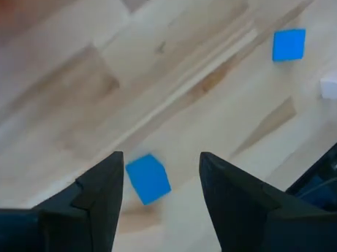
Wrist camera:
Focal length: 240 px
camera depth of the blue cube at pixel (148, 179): 24.0 centimetres
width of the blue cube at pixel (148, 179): 3.7 centimetres
